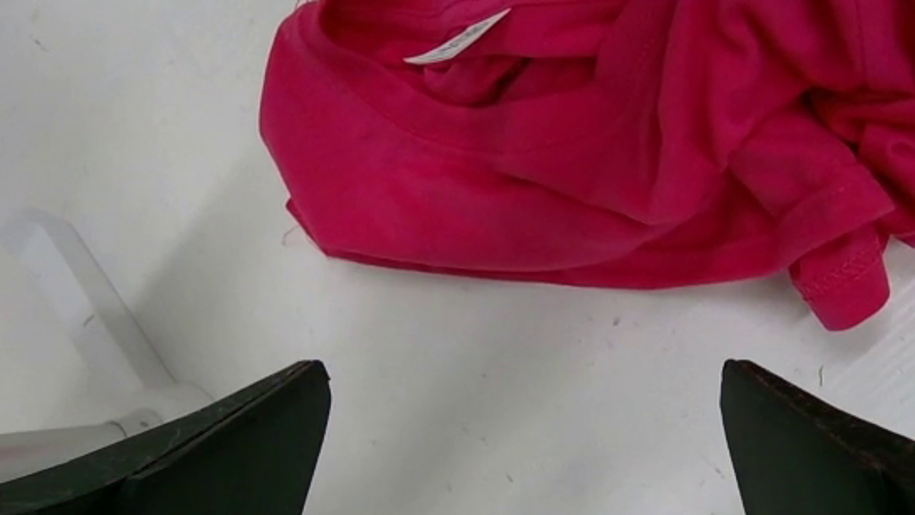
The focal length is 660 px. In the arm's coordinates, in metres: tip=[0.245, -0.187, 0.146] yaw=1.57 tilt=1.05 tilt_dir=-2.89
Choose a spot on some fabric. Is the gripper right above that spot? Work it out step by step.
Fabric: pixel (736, 83)
Going straight down, the gripper lands at: (659, 374)
Error right in the image ≈ 0.044 m
Error up in the image ≈ 0.084 m
Image right, in the arm's axes = (cos(yaw), sin(yaw)) = (cos(1.57), sin(1.57)) = (0.001, 1.000)
Image up, in the arm's axes = (-sin(yaw), cos(yaw)) = (-1.000, 0.001)
Move = error right × image right + error up × image up = 0.044 × (0.001, 1.000) + 0.084 × (-1.000, 0.001) = (-0.084, 0.044) m
New position = tip + move = (0.245, -0.187) + (-0.084, 0.044) = (0.161, -0.143) m
Length of the move = √((-0.084)² + 0.044²) = 0.095 m
Lined up (within 0.02 m)? 0.095 ≥ 0.02, so no
